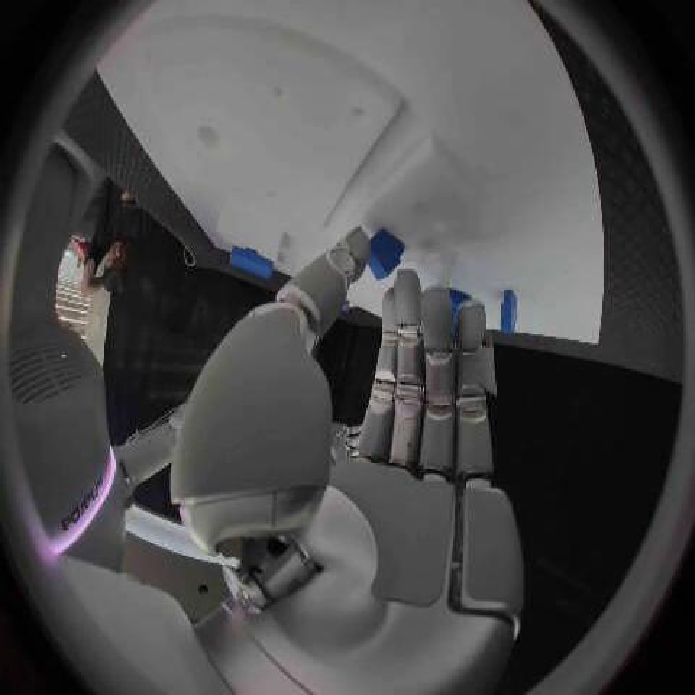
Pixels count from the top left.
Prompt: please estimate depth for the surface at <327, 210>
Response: 113 mm

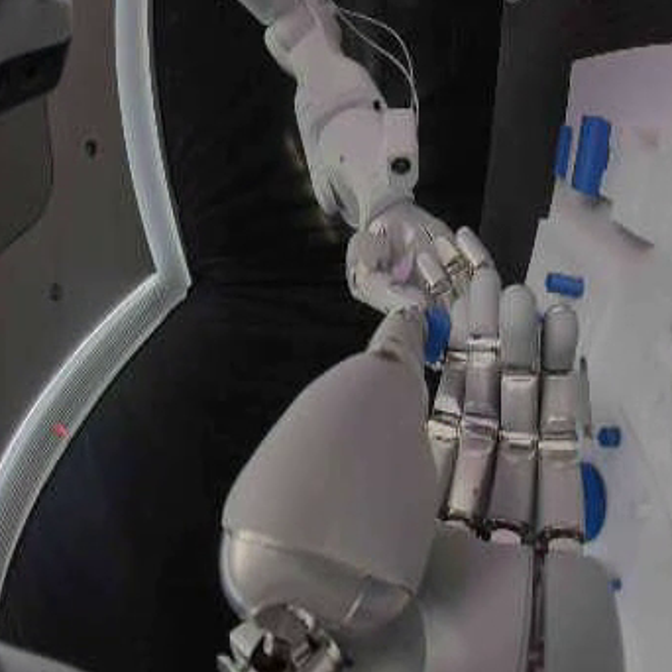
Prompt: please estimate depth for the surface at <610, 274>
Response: 142 mm

